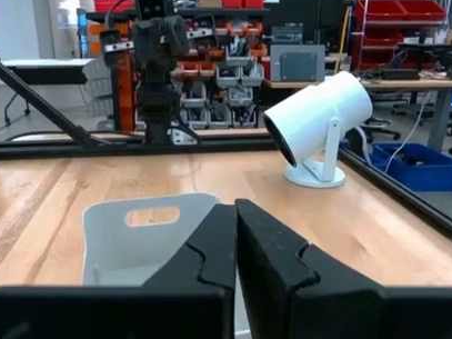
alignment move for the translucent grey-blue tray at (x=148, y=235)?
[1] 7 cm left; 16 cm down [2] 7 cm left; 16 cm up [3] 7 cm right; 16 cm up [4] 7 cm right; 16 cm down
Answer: 1
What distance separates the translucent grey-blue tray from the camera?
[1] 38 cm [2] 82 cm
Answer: 1
